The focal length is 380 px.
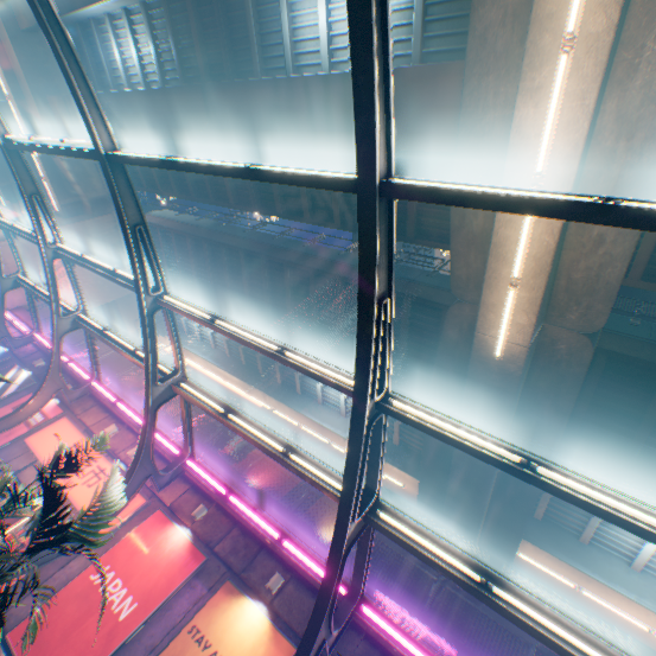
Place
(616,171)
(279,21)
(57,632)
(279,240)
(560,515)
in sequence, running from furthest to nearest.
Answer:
1. (279,240)
2. (560,515)
3. (279,21)
4. (57,632)
5. (616,171)

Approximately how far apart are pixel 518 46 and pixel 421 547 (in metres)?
10.5

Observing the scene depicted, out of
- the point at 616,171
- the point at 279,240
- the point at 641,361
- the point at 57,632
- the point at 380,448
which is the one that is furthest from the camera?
the point at 279,240

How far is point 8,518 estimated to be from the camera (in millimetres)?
12037

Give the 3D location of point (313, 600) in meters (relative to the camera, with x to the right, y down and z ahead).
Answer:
(-0.37, 7.30, 10.08)

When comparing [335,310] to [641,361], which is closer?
[641,361]

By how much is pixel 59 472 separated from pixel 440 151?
38.5 feet

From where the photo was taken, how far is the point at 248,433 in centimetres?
998

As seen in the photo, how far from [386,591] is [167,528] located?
688 centimetres

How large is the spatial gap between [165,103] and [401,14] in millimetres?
11578

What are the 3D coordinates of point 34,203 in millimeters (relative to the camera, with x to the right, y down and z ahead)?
(-10254, -4348, 13534)

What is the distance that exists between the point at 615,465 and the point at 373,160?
43.9ft

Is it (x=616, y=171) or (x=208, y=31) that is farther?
(x=208, y=31)

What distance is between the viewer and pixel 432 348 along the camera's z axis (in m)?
16.3

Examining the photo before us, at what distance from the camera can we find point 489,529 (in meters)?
15.5

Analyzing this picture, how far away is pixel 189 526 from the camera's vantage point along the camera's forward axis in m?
12.1

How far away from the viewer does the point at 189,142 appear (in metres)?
20.3

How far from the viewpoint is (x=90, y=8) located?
1819 cm

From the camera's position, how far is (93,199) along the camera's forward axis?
28.4 m

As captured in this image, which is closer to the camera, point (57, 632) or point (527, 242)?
point (527, 242)

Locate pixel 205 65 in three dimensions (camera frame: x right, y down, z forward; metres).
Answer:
(-5.39, -11.58, 17.00)

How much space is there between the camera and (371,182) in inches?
179

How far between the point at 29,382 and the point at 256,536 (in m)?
14.8
